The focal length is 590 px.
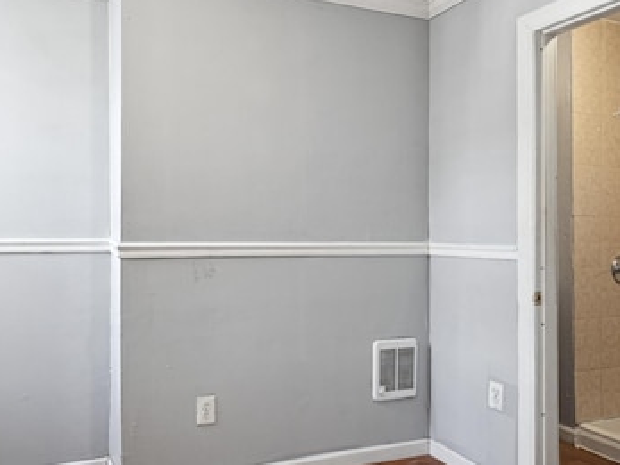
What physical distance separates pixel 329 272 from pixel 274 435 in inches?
31.3

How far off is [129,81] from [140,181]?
413mm

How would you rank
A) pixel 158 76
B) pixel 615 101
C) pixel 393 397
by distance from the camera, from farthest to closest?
pixel 615 101 > pixel 393 397 > pixel 158 76

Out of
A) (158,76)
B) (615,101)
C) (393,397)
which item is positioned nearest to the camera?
(158,76)

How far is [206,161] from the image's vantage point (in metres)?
2.56

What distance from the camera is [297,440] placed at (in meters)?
2.76

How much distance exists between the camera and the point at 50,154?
8.53 feet

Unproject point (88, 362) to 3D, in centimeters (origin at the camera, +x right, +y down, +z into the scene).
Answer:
(-103, 60, 267)

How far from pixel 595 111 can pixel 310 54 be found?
5.84ft

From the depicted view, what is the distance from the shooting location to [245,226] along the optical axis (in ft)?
8.72

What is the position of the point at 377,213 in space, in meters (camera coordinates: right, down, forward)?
(0.33, -0.09, 2.98)

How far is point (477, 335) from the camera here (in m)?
2.78

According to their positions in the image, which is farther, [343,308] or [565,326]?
[565,326]

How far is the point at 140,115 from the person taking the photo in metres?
2.44

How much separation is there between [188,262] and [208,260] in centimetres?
9

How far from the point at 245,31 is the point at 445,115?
1062 millimetres

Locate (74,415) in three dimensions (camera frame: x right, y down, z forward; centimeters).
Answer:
(-108, 84, 264)

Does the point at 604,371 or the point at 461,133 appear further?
the point at 604,371

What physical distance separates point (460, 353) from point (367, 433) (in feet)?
1.97

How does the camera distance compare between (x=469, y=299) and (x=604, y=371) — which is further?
(x=604, y=371)

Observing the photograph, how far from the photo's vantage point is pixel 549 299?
251cm

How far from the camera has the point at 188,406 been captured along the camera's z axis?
8.27 ft

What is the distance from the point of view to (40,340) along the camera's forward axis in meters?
2.57
